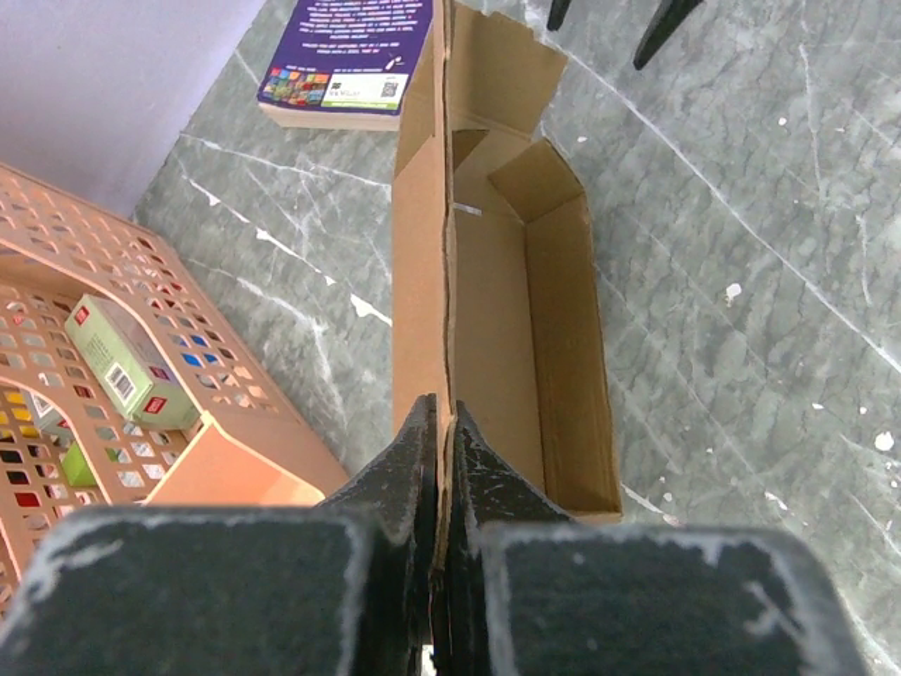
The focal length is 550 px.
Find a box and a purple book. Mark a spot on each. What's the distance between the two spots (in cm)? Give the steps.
Box: pixel (114, 344), depth ≈ 38.3 cm
Purple book: pixel (345, 57), depth ≈ 41.3 cm
Gap in the image plane ≈ 26.7 cm
Depth gap = 41.3 − 38.3 = 3.0 cm
Distance = √(gap in the image plane² + depth gap²) = √(26.7² + 3.0²) = 26.9 cm
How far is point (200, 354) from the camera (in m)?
0.356
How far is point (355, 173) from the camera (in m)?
0.410
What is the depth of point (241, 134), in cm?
47.5
